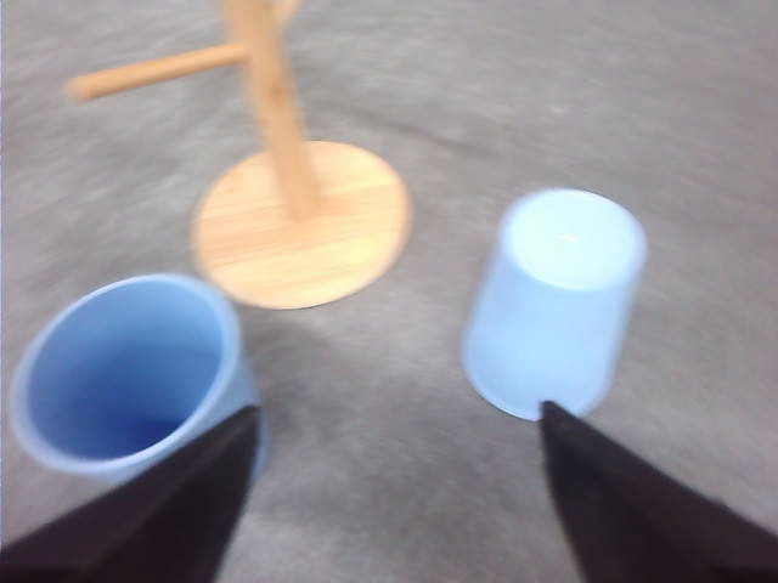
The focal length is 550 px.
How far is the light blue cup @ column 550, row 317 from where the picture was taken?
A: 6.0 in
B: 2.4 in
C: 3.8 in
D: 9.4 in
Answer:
D
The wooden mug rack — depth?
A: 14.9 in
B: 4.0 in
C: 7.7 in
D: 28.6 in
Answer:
A
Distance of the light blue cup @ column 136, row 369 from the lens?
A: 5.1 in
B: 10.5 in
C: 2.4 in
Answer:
B
